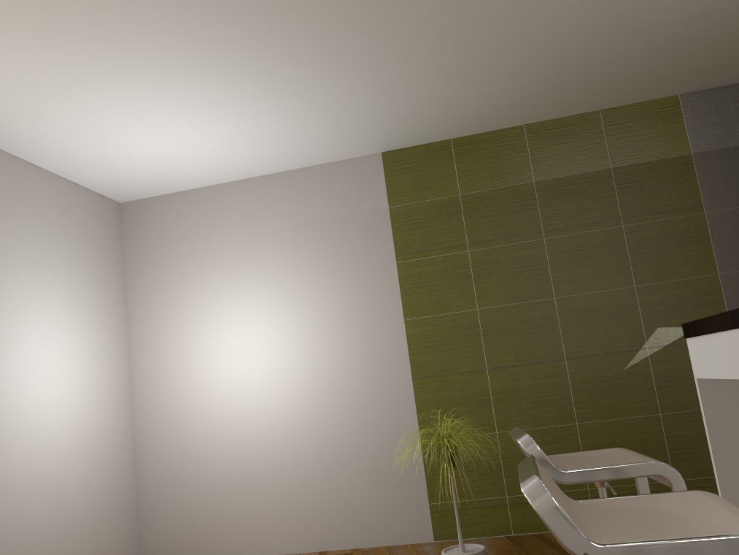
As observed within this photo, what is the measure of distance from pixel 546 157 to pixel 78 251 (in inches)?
132

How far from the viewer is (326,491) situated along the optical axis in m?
4.51

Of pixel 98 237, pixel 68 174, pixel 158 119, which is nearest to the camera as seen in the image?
pixel 158 119

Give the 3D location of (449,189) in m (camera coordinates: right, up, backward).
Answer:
(0.58, 0.63, -4.65)

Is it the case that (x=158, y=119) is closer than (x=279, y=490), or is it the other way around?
(x=158, y=119)

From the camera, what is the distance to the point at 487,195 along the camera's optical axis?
4.58 meters

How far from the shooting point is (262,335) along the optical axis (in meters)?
4.77

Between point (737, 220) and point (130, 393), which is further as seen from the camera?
point (130, 393)

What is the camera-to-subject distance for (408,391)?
14.8 ft

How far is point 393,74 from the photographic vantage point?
363 centimetres

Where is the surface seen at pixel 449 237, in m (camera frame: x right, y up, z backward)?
(0.57, 0.28, -4.59)

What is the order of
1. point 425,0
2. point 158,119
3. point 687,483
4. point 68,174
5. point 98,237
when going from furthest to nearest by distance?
point 98,237
point 68,174
point 687,483
point 158,119
point 425,0

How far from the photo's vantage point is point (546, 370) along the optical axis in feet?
14.2

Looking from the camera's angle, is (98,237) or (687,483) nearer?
(687,483)

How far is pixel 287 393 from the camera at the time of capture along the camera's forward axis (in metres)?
4.66

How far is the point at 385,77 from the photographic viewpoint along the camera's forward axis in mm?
3649

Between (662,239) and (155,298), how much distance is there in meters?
3.69

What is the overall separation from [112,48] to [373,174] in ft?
7.10

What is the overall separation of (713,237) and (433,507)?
2.57 m

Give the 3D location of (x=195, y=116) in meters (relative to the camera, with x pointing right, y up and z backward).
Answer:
(-1.03, 0.95, -3.82)

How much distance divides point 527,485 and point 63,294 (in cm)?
392

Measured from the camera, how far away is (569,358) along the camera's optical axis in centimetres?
432

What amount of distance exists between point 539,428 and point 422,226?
1596mm
